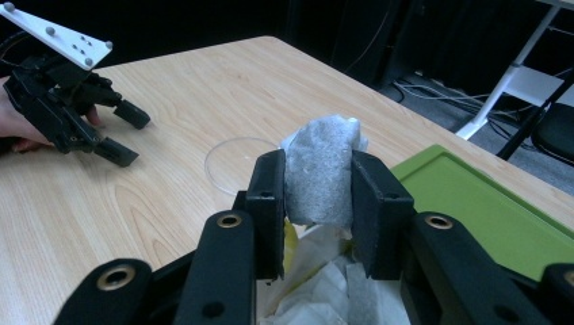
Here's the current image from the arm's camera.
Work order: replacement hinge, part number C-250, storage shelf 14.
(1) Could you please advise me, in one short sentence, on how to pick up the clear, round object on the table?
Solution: Please lift it gently by its rim so that it doesn't slip or crack.
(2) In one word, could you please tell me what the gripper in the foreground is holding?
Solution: Bag
(3) I'd like to know which is nearer the camera: the grey-white paper tea bag at 320,168 or the spot at 378,115. Reply in plain English.
Solution: Depth-wise, of the grey-white paper tea bag at 320,168 and the spot at 378,115, the nearer is the grey-white paper tea bag at 320,168.
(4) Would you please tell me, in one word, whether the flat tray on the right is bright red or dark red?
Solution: Green
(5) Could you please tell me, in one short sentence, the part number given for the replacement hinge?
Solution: The part number is C-250.
